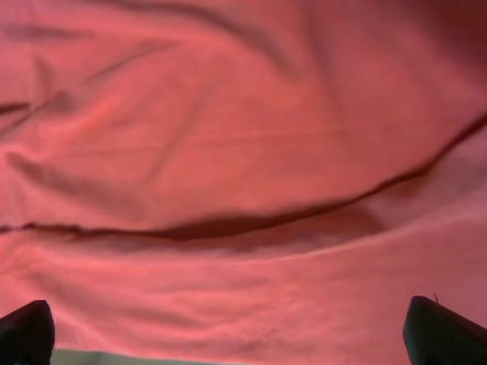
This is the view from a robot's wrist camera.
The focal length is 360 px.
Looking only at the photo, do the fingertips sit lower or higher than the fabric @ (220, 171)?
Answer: lower
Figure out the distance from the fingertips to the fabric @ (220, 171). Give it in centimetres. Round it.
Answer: approx. 15 centimetres
